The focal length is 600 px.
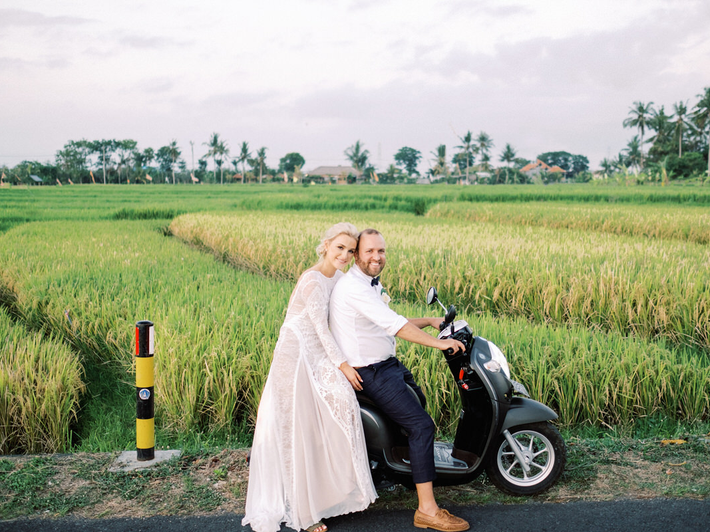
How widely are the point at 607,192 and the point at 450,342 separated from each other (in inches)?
1060

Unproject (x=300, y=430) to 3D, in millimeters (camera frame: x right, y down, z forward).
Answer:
(-246, 746, 2710)

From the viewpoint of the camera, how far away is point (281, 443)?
275 centimetres

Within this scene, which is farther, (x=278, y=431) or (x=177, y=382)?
(x=177, y=382)

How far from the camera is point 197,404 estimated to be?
4.29 m

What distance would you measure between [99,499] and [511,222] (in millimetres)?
17510

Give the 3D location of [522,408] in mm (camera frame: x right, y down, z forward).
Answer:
(823, 700, 2906)

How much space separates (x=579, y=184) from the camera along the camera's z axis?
49.4 m

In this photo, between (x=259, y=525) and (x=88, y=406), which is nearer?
(x=259, y=525)

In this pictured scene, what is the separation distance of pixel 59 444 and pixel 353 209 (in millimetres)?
22733

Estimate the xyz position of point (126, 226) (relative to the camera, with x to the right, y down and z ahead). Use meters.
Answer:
(-6.34, -1.10, 16.71)

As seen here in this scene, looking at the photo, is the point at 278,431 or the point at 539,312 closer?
the point at 278,431

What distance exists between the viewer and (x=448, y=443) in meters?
3.31

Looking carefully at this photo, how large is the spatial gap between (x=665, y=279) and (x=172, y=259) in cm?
716

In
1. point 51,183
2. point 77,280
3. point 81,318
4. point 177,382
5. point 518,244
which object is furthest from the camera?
point 51,183

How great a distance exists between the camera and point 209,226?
47.6 ft

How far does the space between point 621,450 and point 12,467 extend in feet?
11.5

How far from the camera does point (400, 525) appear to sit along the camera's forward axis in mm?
2757

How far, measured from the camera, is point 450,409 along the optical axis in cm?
420

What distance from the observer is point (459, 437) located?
120 inches

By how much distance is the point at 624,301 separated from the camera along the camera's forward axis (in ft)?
21.1

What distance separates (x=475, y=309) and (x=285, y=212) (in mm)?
14324

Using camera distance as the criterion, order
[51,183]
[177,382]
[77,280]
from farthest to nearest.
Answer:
[51,183], [77,280], [177,382]
